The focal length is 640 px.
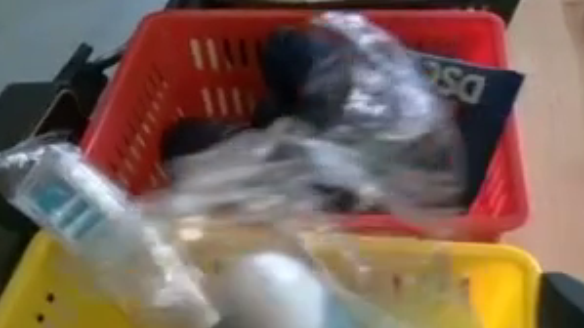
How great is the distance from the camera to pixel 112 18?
1.860 metres

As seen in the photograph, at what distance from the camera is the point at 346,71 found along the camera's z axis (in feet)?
0.778

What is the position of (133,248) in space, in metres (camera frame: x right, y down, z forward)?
(-0.044, 0.024, 0.187)

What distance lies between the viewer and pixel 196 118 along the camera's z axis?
0.276m

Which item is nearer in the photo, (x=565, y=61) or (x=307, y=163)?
(x=307, y=163)

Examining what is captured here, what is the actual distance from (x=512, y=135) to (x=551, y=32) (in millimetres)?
157

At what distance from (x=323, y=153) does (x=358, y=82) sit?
0.103 feet

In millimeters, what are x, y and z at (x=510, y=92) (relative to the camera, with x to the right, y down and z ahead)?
(75, -25, 210)

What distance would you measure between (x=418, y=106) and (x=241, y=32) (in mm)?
91

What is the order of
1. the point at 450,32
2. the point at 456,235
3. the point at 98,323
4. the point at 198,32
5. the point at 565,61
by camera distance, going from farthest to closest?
1. the point at 565,61
2. the point at 198,32
3. the point at 450,32
4. the point at 98,323
5. the point at 456,235

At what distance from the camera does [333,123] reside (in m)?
0.237

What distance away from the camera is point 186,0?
304 mm

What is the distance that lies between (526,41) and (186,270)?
9.10 inches

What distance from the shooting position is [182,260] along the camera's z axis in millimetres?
191

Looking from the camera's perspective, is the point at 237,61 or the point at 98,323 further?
the point at 237,61

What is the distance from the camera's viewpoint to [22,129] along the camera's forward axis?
0.245 meters

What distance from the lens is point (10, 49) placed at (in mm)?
1815

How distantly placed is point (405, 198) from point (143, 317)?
0.301ft

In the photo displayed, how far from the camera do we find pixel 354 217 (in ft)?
0.645

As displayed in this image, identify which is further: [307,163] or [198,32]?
[198,32]

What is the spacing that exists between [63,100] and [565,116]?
0.722 feet

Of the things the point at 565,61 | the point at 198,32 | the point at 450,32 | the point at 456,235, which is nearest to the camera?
the point at 456,235

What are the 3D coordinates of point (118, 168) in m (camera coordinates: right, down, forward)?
(-0.062, 0.002, 0.241)
